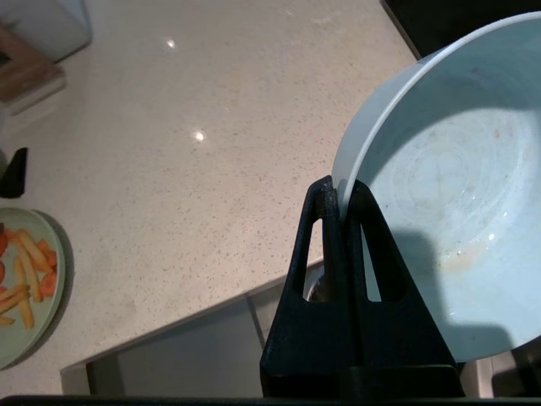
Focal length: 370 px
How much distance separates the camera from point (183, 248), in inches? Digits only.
17.0

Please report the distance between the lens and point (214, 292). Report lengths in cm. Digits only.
40.6

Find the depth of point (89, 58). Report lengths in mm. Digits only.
567

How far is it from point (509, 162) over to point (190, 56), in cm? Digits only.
45.3

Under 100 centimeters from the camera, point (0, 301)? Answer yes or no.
yes

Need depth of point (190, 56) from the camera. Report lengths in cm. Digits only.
51.6

